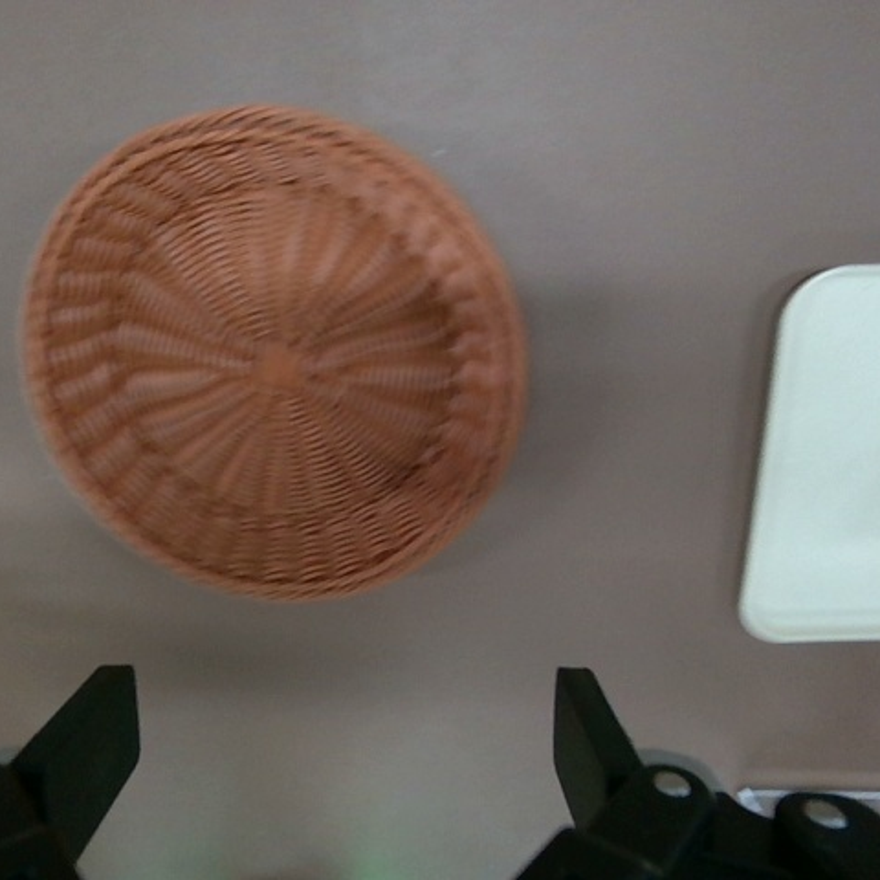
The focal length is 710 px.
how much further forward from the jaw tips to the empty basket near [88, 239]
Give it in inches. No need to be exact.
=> 10 inches from the fingertips.
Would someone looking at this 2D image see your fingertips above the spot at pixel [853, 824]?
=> Yes.
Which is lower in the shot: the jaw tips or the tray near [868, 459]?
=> In the shot, the jaw tips appear lower than the tray near [868, 459].
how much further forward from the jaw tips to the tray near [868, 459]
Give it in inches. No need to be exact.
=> 12 inches from the fingertips.
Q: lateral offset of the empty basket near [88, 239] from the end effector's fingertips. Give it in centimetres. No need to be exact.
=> 17 centimetres left.
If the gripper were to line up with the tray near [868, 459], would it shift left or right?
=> Easy: right.
